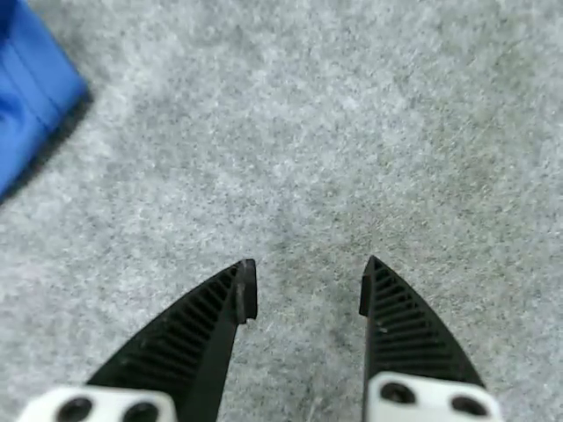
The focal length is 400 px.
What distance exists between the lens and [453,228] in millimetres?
154

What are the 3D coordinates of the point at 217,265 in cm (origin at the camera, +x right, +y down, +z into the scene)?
(-2.0, 2.2, 14.6)

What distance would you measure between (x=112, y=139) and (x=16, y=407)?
0.353 feet

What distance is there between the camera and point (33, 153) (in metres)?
0.128

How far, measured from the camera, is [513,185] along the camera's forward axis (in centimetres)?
15.2

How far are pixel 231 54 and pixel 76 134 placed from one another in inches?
2.19

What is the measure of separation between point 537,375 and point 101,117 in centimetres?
20.5

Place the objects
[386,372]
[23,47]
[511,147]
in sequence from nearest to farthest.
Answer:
1. [386,372]
2. [23,47]
3. [511,147]

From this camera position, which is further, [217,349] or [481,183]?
[481,183]

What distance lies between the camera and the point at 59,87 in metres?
0.121

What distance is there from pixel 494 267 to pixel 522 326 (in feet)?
0.104

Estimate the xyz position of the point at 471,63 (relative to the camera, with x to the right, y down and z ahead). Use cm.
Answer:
(6.9, -4.9, 13.8)

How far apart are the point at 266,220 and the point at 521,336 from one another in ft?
0.398

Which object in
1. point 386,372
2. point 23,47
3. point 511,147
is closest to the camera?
point 386,372

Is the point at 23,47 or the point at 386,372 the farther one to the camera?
the point at 23,47

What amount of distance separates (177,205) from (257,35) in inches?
2.44

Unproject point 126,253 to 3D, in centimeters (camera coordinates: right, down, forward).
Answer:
(-5.0, 1.7, 13.9)

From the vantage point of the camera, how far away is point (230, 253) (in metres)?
0.145

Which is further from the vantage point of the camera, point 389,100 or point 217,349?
point 389,100

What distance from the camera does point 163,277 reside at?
143mm

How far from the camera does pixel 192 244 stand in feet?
0.467

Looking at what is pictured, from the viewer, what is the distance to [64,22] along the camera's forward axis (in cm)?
12.2

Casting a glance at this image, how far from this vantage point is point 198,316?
10.2 cm
